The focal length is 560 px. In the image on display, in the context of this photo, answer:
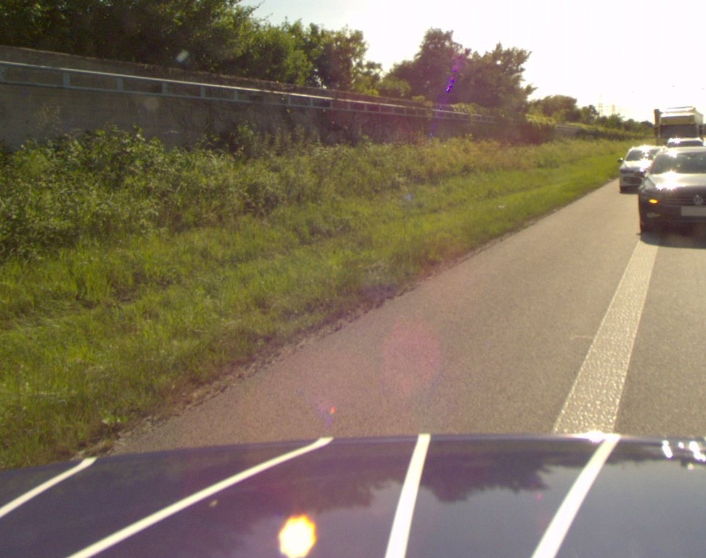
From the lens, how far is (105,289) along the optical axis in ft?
22.3

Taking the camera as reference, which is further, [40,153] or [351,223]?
[351,223]

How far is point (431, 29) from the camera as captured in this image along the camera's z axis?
2342 centimetres

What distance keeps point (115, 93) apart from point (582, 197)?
43.6 feet

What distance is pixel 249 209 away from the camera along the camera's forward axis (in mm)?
9641

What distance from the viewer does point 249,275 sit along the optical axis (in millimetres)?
7800

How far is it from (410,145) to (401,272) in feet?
35.6

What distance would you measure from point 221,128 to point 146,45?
2.03 metres

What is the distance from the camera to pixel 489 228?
11.0 metres

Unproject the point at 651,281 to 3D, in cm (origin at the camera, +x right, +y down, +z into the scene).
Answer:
(377, 7, 678)

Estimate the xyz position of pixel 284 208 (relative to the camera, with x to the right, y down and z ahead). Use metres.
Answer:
(-1.19, -1.28, 10.34)

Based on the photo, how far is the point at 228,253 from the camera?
846 cm

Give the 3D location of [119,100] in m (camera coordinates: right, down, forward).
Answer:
(-3.53, -2.72, 8.67)

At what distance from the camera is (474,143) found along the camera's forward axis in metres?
21.2

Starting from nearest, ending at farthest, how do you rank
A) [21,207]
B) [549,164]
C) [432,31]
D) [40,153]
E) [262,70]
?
[21,207] → [40,153] → [262,70] → [432,31] → [549,164]

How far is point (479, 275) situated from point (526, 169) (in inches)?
704

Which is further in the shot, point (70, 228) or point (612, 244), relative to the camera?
point (612, 244)

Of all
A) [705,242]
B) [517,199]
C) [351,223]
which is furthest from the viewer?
[517,199]

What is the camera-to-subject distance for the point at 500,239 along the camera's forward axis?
973 centimetres

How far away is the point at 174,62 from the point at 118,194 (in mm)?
4145

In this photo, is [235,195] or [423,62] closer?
[235,195]

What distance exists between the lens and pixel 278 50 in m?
13.1

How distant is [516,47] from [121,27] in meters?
24.8
